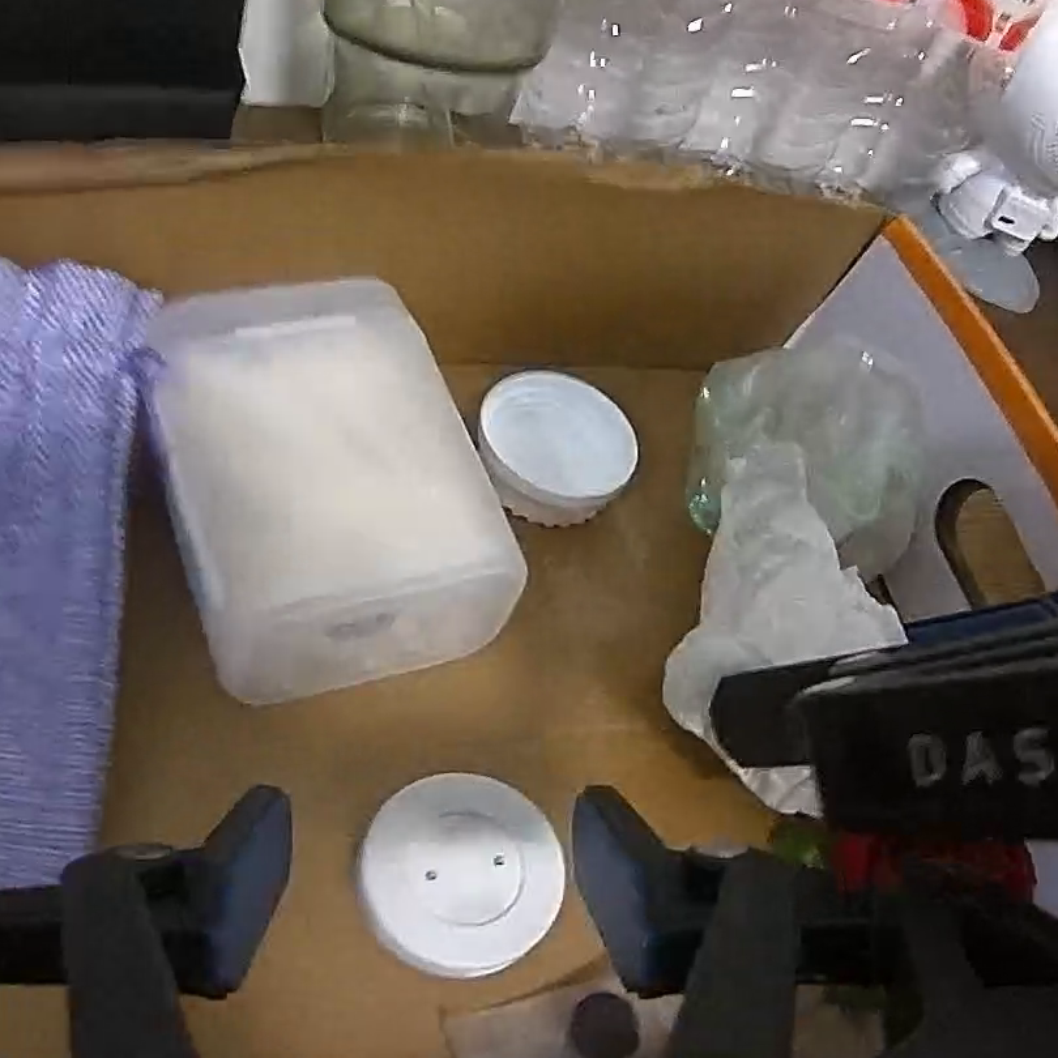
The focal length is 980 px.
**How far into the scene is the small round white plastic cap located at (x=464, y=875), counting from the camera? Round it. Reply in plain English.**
Maybe 18 centimeters.

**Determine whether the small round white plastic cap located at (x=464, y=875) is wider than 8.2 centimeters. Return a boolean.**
False

